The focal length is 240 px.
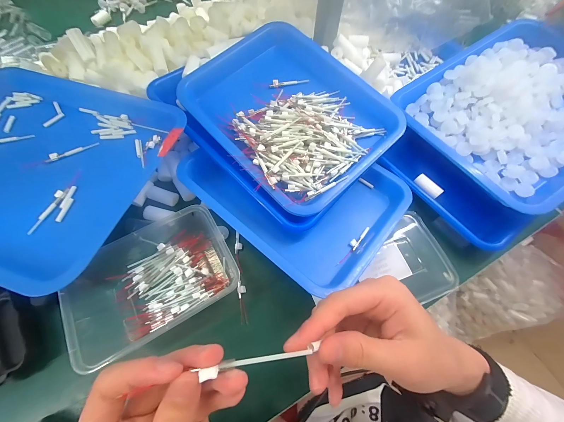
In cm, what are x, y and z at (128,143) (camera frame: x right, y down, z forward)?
(-21.5, -9.5, 33.2)

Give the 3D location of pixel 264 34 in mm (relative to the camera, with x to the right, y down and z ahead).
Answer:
(-28, -284, 381)

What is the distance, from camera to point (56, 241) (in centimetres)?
26.0

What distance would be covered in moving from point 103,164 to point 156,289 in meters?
0.18

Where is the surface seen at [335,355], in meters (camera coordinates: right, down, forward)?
(0.030, 0.081, 0.134)

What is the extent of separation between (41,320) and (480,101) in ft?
2.21

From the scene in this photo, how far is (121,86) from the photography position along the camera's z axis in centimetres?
36.7

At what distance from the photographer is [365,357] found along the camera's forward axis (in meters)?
0.14

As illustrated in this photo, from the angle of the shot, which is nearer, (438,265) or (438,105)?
(438,265)

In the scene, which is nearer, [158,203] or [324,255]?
[324,255]

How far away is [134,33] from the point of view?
38.4 centimetres

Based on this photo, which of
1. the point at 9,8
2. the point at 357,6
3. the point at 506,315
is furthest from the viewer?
the point at 506,315

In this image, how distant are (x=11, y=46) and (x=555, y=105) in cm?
102.2

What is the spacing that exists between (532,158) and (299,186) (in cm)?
34.1

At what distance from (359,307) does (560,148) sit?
1.397 feet

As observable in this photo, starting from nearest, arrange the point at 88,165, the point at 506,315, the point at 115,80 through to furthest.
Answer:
the point at 88,165, the point at 115,80, the point at 506,315

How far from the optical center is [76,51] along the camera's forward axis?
1.223 feet

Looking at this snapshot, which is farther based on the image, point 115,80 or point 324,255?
point 115,80

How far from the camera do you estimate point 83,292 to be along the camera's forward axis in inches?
11.37

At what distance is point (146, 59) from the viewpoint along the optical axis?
1.257 ft

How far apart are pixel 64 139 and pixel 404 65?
0.62m

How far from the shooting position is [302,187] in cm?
30.5

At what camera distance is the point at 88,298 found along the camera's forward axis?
28.9 cm
